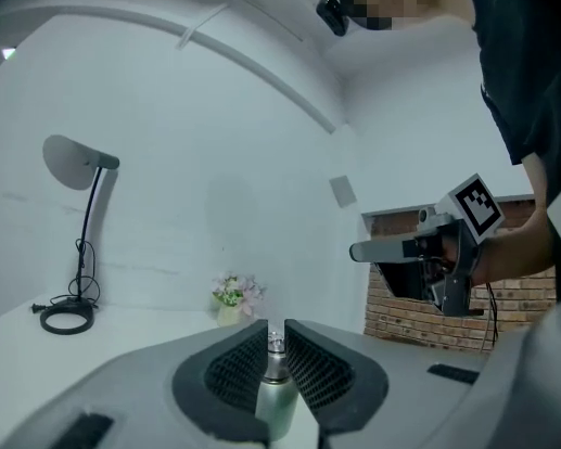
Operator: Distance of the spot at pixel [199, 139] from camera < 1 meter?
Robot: Yes
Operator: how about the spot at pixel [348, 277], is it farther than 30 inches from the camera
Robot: Yes
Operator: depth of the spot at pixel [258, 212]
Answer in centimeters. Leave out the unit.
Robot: 77.9
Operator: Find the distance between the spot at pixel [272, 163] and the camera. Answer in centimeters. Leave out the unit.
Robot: 87.2
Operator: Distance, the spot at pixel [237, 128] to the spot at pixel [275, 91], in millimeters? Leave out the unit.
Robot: 505
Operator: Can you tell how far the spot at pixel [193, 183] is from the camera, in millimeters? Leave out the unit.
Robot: 602
